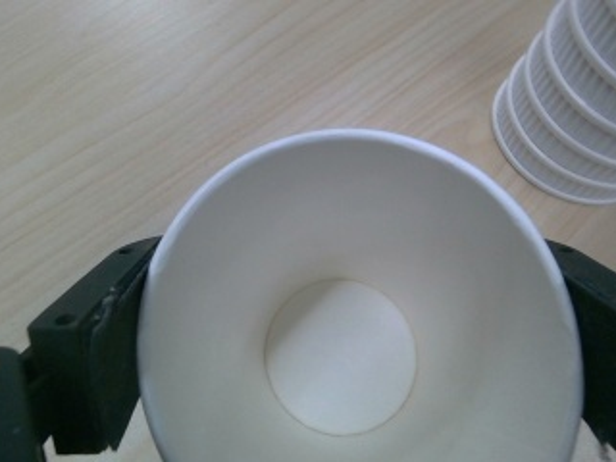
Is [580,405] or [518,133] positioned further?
[518,133]

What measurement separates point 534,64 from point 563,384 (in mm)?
145

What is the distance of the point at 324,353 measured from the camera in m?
0.123

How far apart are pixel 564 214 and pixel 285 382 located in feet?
0.478

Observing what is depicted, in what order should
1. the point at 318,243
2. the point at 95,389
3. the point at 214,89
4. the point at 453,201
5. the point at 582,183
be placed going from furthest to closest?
the point at 214,89 > the point at 582,183 > the point at 318,243 > the point at 453,201 > the point at 95,389

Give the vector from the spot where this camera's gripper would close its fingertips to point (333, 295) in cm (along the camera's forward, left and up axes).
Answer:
(1.8, -0.1, -1.3)

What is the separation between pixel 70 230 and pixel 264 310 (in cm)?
10.8

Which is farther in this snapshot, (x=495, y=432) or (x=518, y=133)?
(x=518, y=133)

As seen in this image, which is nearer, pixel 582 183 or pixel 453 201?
pixel 453 201

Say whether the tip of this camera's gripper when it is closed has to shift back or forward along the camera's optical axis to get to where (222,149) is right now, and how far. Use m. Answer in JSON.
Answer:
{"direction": "forward", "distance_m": 0.078}

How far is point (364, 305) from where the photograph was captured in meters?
0.128

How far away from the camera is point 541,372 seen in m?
0.072

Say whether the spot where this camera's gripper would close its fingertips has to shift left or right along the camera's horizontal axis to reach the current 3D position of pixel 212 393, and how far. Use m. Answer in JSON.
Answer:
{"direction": "left", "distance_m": 0.027}

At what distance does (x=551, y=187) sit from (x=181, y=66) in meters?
0.183

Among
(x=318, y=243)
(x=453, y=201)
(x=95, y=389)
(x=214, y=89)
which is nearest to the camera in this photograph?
(x=95, y=389)

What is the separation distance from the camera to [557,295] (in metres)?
0.071

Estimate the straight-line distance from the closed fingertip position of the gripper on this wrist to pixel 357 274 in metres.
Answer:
0.016

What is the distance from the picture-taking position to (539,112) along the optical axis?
166 mm

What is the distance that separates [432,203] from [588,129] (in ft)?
0.347

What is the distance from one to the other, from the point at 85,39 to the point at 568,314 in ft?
0.789

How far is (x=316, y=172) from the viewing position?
8.7 cm

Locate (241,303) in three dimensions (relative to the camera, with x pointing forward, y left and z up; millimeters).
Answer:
(104, 17, -18)

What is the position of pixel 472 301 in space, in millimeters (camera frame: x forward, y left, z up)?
(90, -35, -15)

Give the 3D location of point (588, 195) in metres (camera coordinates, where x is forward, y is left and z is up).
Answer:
(0.182, -0.121, 0.015)

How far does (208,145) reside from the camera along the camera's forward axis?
192mm

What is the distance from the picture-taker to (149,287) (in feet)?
0.248

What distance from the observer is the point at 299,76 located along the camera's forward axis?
0.681 feet
